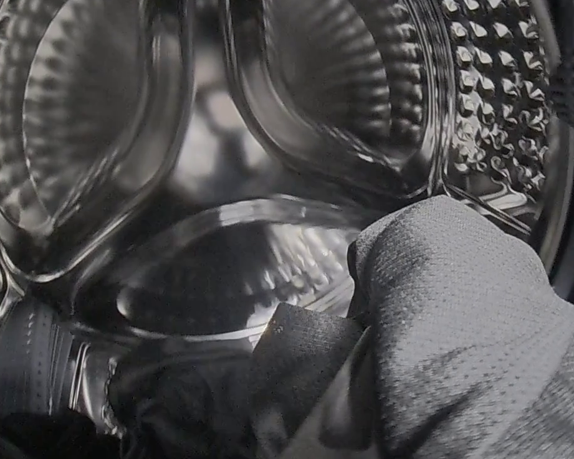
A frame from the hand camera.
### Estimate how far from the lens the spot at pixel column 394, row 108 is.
33.3 cm

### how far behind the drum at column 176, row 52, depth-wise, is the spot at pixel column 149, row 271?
9.6 cm

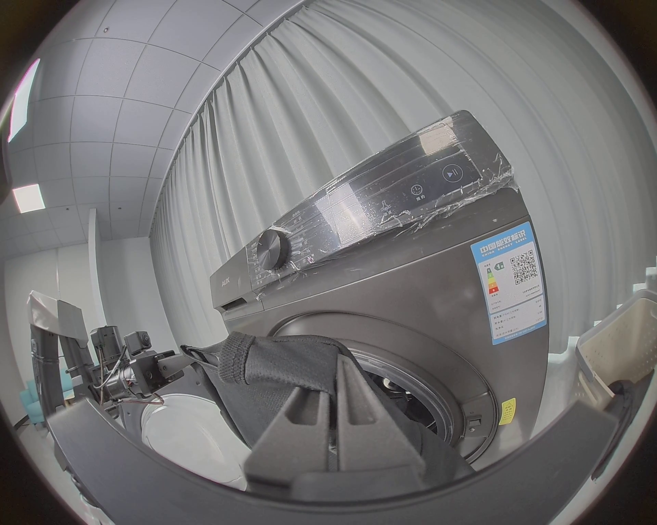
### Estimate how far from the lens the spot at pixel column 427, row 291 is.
16.3 cm

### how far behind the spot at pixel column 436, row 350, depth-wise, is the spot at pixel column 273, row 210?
77.7 cm

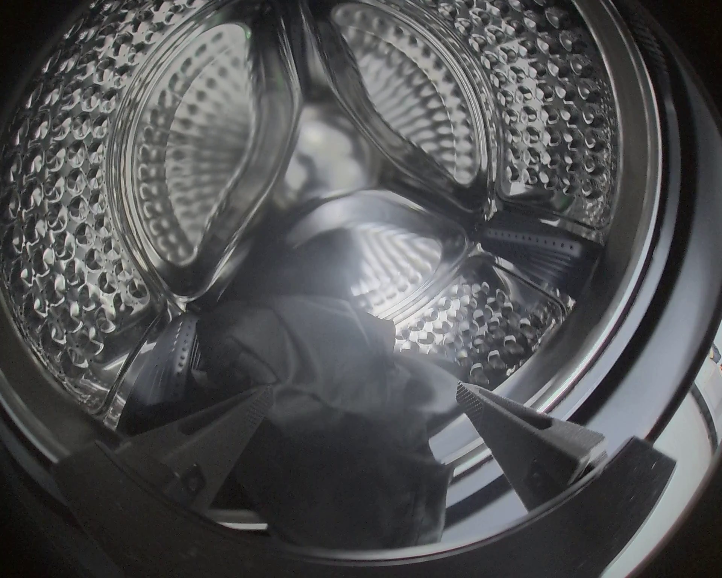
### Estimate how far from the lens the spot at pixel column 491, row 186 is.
24.0 cm

